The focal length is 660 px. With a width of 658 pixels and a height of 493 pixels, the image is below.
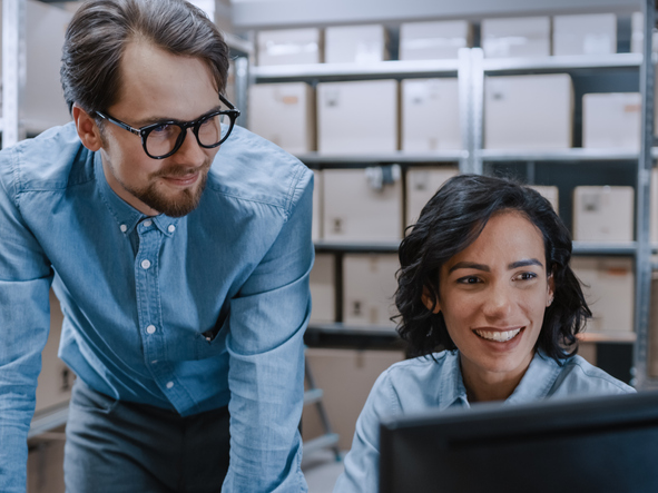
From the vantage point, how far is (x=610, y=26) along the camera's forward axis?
2.96 meters

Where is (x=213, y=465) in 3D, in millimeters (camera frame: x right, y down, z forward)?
(-198, 376, 1124)

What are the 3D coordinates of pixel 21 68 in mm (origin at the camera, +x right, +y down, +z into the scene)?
(-821, -476, 1729)

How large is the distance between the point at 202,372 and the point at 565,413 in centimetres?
79

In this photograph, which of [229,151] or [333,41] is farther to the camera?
[333,41]

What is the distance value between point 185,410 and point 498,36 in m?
2.51

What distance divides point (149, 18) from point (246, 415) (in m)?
0.56

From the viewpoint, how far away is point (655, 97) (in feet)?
7.81

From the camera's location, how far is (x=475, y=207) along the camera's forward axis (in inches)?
39.4

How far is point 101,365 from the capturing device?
1133 millimetres

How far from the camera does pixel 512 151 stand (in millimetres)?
2978

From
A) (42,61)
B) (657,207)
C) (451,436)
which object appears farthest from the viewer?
(657,207)

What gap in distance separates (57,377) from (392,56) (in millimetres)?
2484

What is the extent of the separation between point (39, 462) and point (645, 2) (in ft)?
7.87

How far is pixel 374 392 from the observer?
1.04m

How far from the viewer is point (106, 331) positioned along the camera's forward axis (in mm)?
1030

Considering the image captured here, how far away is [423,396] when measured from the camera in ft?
3.39

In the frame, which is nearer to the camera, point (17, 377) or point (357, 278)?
point (17, 377)

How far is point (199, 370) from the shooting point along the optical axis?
1.09 meters

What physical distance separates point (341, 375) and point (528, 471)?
9.18 ft

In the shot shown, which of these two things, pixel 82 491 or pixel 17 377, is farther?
pixel 82 491

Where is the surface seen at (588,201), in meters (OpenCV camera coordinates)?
(1.13, -0.19, 2.94)

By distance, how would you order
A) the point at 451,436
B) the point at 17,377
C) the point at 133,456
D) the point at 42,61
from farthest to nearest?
the point at 42,61, the point at 133,456, the point at 17,377, the point at 451,436
